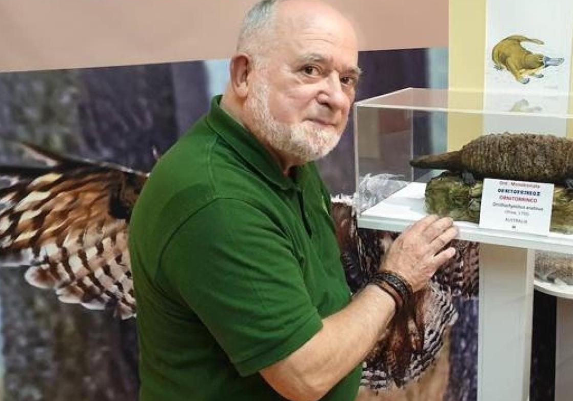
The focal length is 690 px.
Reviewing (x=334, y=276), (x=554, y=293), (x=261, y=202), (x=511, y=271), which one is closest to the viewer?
(x=261, y=202)

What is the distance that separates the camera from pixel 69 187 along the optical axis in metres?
1.51

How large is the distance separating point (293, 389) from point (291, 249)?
0.22 meters

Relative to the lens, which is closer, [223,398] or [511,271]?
[223,398]

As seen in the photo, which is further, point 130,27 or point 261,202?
point 130,27

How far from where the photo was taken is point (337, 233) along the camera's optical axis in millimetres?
2066

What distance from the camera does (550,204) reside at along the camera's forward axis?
1327mm

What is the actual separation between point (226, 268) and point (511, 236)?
25.4 inches

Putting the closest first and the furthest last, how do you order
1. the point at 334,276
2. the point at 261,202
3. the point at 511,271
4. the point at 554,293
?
1. the point at 261,202
2. the point at 334,276
3. the point at 511,271
4. the point at 554,293

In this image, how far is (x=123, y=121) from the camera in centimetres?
156

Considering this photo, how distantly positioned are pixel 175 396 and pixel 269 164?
0.44 m

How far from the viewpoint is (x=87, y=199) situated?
155 centimetres

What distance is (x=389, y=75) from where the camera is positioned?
80.7 inches

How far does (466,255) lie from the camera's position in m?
2.29

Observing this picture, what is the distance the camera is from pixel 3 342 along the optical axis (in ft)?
4.80

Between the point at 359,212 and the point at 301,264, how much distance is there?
429mm

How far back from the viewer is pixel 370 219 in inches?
59.4

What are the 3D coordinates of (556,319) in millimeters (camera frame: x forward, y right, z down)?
(2136, 844, 371)

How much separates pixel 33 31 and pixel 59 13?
2.6 inches

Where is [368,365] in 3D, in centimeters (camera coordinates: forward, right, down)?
(225, 27, 54)

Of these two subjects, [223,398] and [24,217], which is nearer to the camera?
[223,398]

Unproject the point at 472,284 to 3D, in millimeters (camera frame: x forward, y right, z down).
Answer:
(2291, 623, 282)

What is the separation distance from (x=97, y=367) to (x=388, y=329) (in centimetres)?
98
